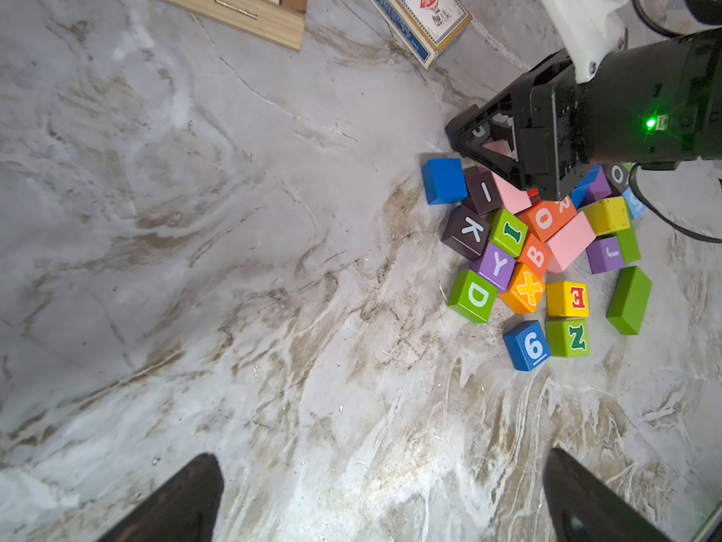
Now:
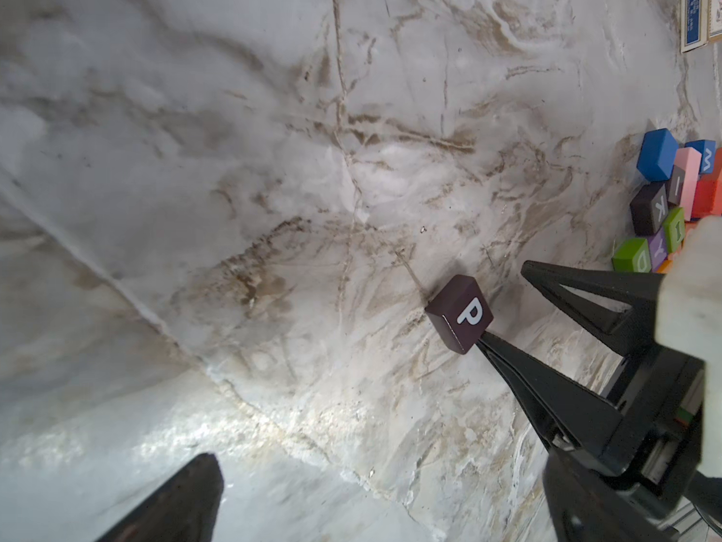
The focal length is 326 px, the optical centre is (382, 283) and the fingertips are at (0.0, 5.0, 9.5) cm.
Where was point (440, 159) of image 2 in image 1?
[143, 389]
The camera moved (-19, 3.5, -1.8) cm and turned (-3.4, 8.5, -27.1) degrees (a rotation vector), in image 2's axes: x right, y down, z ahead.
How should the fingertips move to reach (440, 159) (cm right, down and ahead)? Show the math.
Match in image 1: (143, 389)
Lens distortion: small
Without the rotation = (143, 389) rotated by (3.4, -8.5, 27.1) degrees = (40, 234)
Shift in x = 40 - 440 = -400 px
Pixels from centre = 40 - 382 = -342 px
Depth = (focal length * move right - pixels from centre * move ahead) / shift = (326 * (-19) - (-342) * (-1.8)) / (-400) = (-6194 - 615.6) / (-400) = -6809.6 / (-400) = 17.0 cm
Right of the camera ~ 3.0 cm
Down from the camera ~ -6.1 cm
From the fingertips = (right, down, depth) - fingertips = (3.0, -6.1, 17.0) - (0.0, 5.0, 9.5) = (3.0, -11.1, 7.5) cm
Between the fingers? no
